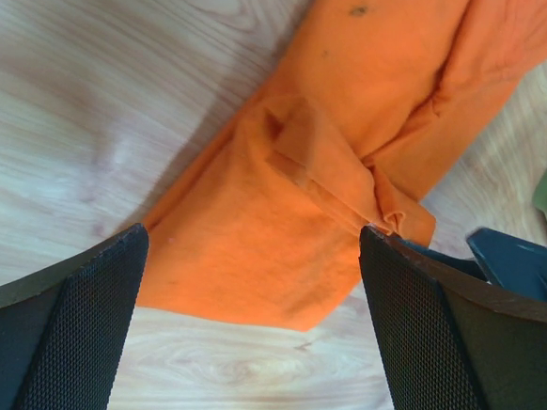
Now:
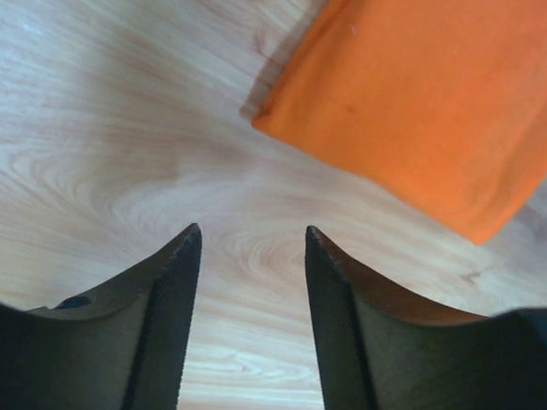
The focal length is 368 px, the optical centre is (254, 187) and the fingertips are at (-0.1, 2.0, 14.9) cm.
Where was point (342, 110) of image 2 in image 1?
[166, 284]
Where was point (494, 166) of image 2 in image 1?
[306, 293]
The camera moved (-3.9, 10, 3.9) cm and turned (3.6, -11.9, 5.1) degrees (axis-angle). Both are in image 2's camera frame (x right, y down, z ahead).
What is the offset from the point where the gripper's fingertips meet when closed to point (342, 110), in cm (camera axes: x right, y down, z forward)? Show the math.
Same point in image 1: (166, 284)
Lens distortion: small
Corrected for the turn = (166, 284) rotated by (-3.6, 11.9, -5.1) degrees = (253, 311)
Disparity in y = 311 − 110 = 201 px
Pixels from centre = 311 − 187 = 124 px
Depth = (focal length × move down − pixels from centre × move ahead) ÷ disparity = (368 × 10 − 124 × 3.9) ÷ 201 = (3680 − 483.6) ÷ 201 = 3196.4 ÷ 201 = 15.9 cm
Right of the camera = (x − centre x) × depth ÷ focal length = (342 − 254) × 15.9 ÷ 368 = 3.8 cm
Down from the camera = (y − centre y) × depth ÷ focal length = (110 − 187) × 15.9 ÷ 368 = -3.3 cm
Offset = (right, down, depth) − fingertips = (3.8, -3.3, 15.9) − (-0.1, 2.0, 14.9) = (3.9, -5.3, 1.0) cm
Is that point where the fingertips would close? no
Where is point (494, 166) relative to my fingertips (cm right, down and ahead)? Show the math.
Same point in image 1: (306, 293)
Lens distortion: small
Corrected for the turn = (306, 293) rotated by (-3.6, 11.9, -5.1) degrees = (401, 316)
Disparity in y = 316 − 166 = 150 px
Pixels from centre = 316 − 187 = 129 px
Depth = (focal length × move down − pixels from centre × move ahead) ÷ disparity = (368 × 10 − 129 × 3.9) ÷ 150 = (3680 − 503.1) ÷ 150 = 3176.9 ÷ 150 = 21.2 cm
Right of the camera ≈ 14.0 cm
Down from the camera ≈ -1.2 cm
Offset = (right, down, depth) − fingertips = (14.0, -1.2, 21.2) − (-0.1, 2.0, 14.9) = (14.1, -3.2, 6.3) cm
Is that point where the fingertips would close? no
